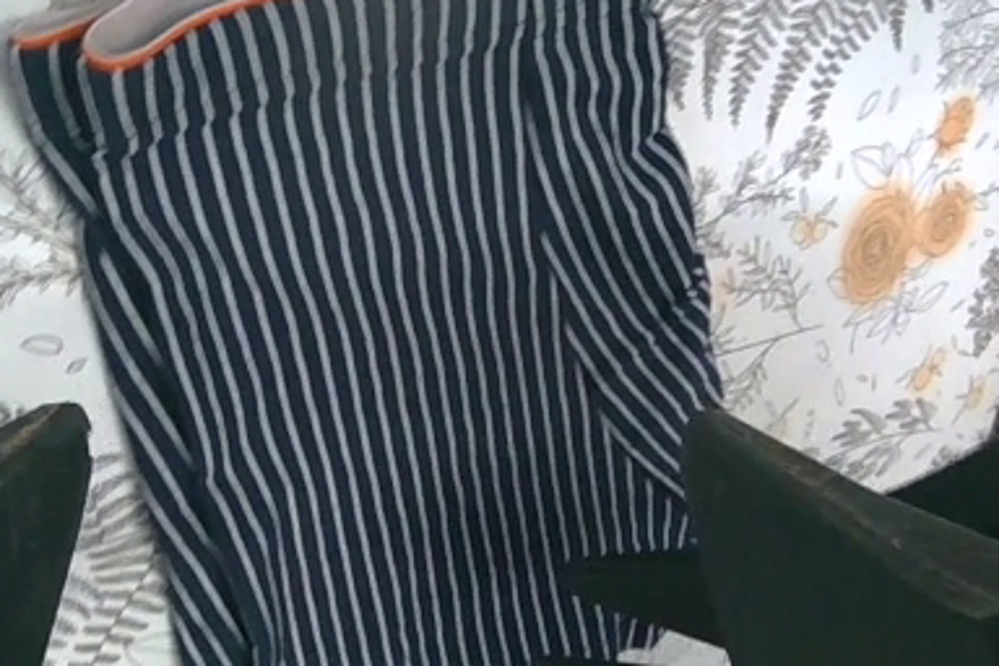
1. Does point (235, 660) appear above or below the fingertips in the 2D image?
below
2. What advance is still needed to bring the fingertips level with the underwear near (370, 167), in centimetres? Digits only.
10.0
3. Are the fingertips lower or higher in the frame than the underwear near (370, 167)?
lower
